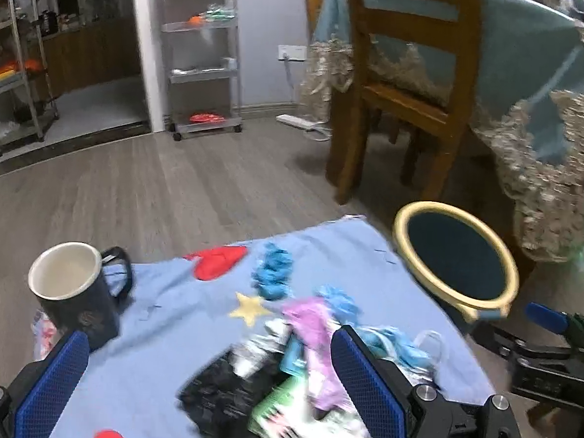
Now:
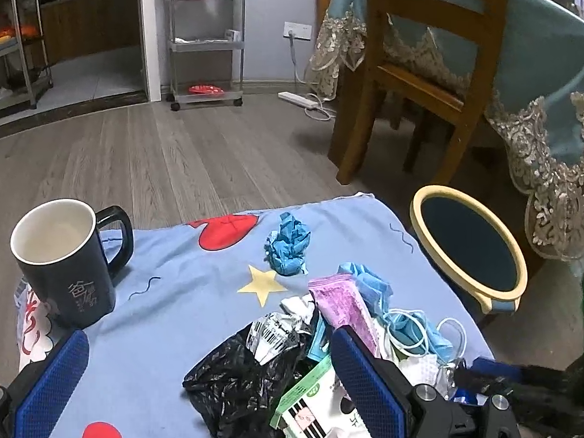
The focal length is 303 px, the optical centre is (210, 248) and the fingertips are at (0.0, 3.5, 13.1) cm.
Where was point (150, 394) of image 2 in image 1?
[150, 405]
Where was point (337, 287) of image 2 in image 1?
[308, 309]
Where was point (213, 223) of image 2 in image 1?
[205, 256]
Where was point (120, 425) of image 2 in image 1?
[125, 432]
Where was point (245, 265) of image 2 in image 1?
[233, 293]
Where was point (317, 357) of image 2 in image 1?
[291, 371]
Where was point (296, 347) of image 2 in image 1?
[272, 364]
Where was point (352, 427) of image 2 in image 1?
[326, 432]
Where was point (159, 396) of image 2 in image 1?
[158, 406]
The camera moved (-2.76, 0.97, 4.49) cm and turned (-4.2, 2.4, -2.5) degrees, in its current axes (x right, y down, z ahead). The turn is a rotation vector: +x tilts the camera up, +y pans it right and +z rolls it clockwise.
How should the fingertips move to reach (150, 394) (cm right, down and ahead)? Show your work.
In image 1: (150, 405)
Lens distortion: too large to triangulate
Depth ≈ 24.5 cm
Right of the camera ≈ -5.3 cm
Down from the camera ≈ 13.1 cm
From the fingertips = (right, down, depth) − fingertips = (-5.3, 13.1, 24.5) − (0.0, 3.5, 13.1) = (-5.3, 9.6, 11.4) cm
Between the fingers? no
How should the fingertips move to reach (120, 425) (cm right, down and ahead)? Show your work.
In image 1: (125, 432)
Lens distortion: too large to triangulate
Depth ≈ 22.1 cm
Right of the camera ≈ -7.8 cm
Down from the camera ≈ 15.3 cm
From the fingertips = (right, down, depth) − fingertips = (-7.8, 15.3, 22.1) − (0.0, 3.5, 13.1) = (-7.8, 11.8, 9.0) cm
Between the fingers? no
